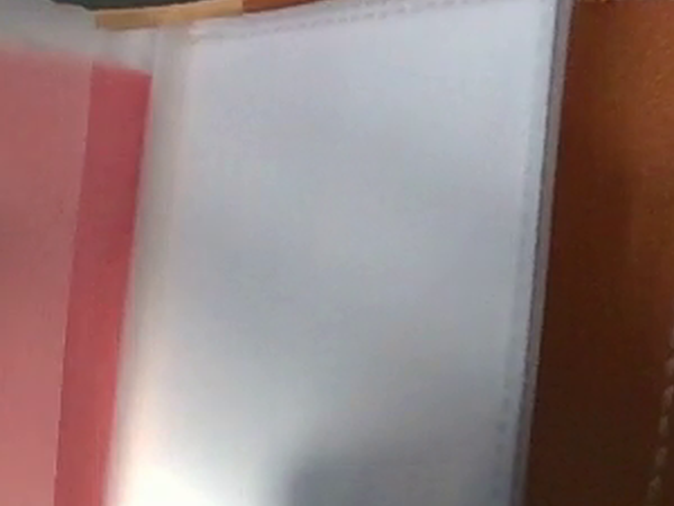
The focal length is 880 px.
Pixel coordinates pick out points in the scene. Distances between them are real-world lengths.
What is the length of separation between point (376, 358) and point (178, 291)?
1.17 inches

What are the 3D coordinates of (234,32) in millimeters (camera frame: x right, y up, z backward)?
(-13, 27, -107)

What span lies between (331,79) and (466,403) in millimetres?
38

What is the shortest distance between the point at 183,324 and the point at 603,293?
1.96 inches

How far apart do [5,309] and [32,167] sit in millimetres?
19

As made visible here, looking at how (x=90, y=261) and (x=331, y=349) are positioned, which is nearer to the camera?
(x=331, y=349)

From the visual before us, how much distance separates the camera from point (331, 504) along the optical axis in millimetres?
95

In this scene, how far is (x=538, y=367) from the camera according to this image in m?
0.09

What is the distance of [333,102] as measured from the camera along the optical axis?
0.10m

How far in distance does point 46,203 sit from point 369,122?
4.6cm

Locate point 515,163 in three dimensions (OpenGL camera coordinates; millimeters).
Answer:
(17, 9, -88)

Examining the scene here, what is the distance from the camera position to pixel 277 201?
102mm

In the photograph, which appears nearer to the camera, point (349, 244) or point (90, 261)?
point (349, 244)

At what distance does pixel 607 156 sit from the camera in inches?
3.50

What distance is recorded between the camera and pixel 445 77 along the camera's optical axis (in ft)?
0.30

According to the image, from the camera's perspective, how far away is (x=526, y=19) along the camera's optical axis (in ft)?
0.29

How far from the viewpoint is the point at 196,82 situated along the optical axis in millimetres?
110

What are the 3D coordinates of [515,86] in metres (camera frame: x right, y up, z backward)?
(0.017, 0.016, -0.088)

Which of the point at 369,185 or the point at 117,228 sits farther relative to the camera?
the point at 117,228

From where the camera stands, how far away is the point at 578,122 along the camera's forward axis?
90 mm
